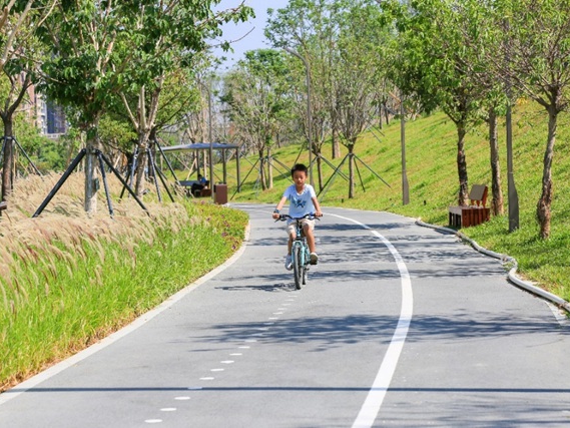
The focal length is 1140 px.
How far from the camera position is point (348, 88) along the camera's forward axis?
2624 inches

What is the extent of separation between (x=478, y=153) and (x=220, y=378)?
165ft

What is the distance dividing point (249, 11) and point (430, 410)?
1639 cm

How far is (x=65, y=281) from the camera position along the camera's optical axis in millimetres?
12412

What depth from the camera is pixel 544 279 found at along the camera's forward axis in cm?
1751

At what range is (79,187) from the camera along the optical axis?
28.1m

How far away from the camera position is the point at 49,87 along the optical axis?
20.3 m

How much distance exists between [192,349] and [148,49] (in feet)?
35.8

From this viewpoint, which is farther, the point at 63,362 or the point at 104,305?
the point at 104,305

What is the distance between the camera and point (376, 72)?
6376 centimetres

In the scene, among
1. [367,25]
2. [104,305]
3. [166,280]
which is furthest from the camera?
[367,25]

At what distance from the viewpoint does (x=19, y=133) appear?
66.5 m

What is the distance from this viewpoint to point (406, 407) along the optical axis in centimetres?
816

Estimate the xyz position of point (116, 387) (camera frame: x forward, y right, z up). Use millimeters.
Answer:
(9264, -1365, -1406)

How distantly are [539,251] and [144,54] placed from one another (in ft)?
28.1

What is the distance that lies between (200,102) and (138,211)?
187ft

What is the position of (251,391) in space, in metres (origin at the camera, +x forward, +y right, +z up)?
(8.93, -0.26, -1.39)

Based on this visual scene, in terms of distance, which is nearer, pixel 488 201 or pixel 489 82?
pixel 489 82

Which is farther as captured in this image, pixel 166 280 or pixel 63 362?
pixel 166 280

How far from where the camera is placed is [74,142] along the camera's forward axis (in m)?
63.9

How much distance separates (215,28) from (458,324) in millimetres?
12318

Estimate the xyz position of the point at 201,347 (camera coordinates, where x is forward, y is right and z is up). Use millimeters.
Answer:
(11572, -842, -1349)

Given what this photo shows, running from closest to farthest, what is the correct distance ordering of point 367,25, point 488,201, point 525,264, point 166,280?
point 166,280
point 525,264
point 488,201
point 367,25
